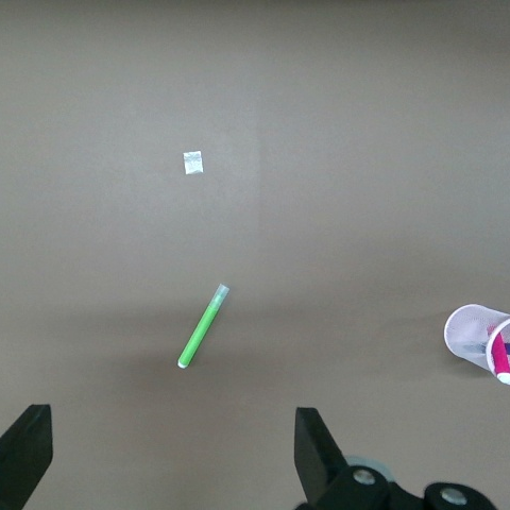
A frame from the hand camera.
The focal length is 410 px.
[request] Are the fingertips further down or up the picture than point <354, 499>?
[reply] Up
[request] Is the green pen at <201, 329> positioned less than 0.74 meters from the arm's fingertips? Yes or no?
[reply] Yes
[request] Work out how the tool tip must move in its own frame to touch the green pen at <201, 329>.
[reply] Right 0.010 meters, then down 0.073 meters, then forward 0.412 meters
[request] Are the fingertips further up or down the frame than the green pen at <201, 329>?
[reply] Down
